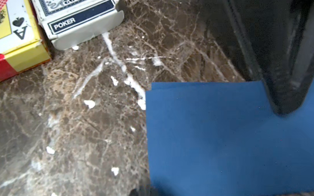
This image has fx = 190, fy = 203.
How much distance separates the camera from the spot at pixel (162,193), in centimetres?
In this image, the depth of the spot at pixel (162,193) is roughly 10.4 cm.
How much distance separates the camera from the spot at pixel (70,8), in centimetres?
In this image, the depth of the spot at pixel (70,8) is roughly 14.9 cm.
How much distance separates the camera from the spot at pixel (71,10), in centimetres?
In this image, the depth of the spot at pixel (71,10) is roughly 14.8 cm.
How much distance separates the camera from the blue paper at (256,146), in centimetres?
In this image, the depth of the blue paper at (256,146) is roughly 11.5 cm.
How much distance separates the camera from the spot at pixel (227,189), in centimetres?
In this image, the depth of the spot at pixel (227,189) is roughly 10.5 cm.
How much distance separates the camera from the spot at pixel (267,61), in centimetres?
In this image, the depth of the spot at pixel (267,61) is roughly 9.5 cm.
